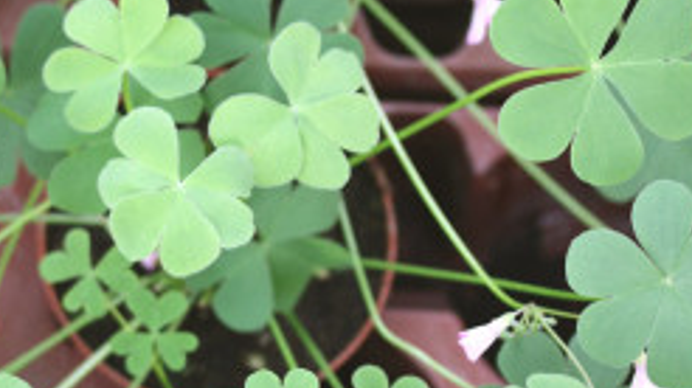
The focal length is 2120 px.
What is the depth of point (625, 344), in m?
0.467
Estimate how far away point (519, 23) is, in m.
0.476
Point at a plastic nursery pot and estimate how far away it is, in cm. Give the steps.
Location: (260, 341)
Edges: (102, 375), (392, 274)
Size in pixels = sqrt((392 - 102)^2 + (375 - 274)^2) = 307 px
Actual size: about 8.5 cm
Distance from the camera = focal length * actual size / size in pixels = 2120 * 8.5 / 307 = 58.7 cm
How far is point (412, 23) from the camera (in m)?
0.637
